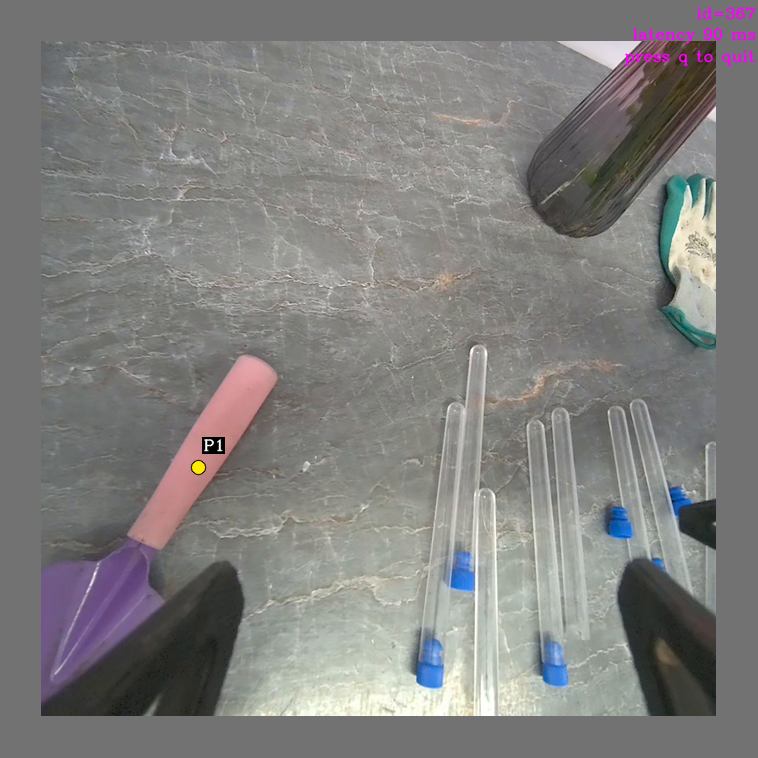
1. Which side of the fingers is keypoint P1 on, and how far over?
The side-to-side move that centers the gripper on keypoint P1 is 11.7 cm to the left.
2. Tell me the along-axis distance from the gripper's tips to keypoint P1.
Measured along the approach axis, the fingertips are short of keypoint P1 by 9.7 cm.
